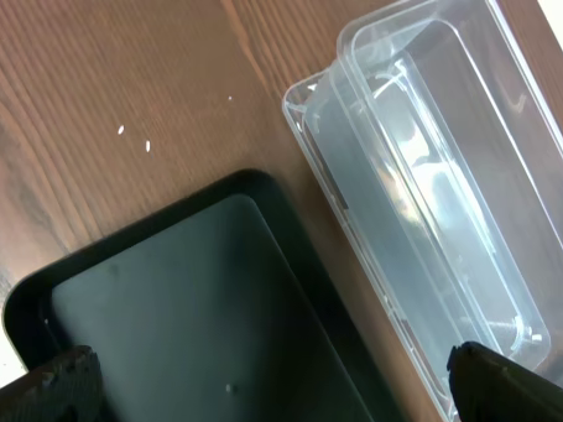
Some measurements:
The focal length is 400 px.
Is the matte black tray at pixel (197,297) at a distance of less than 8.7 cm from the tips of the gripper fingers? Write 1 for yes and 0 for no.
=> 0
